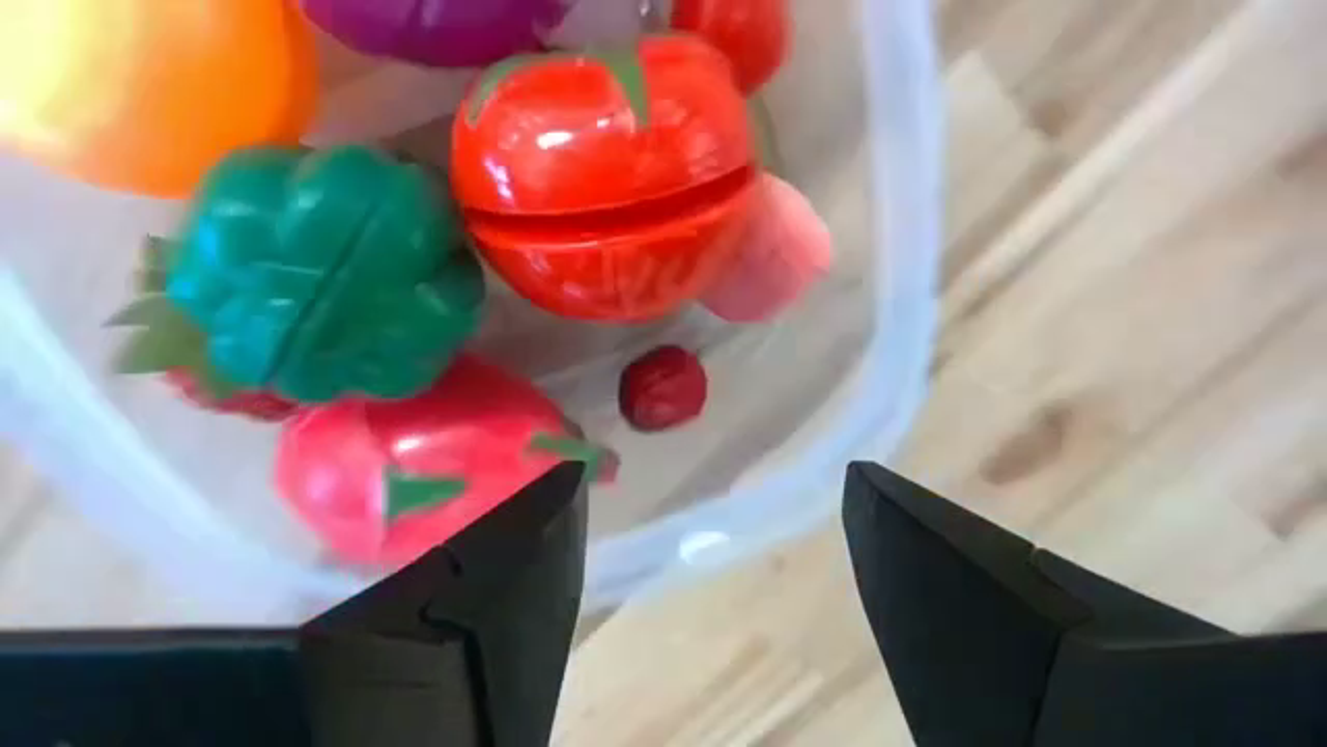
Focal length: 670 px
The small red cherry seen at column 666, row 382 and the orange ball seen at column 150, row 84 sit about 0.11 metres from each other.
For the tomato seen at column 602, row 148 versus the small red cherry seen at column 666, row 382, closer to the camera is the tomato.
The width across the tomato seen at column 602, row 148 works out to 0.05 metres.
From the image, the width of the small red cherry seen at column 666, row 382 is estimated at 0.02 metres.
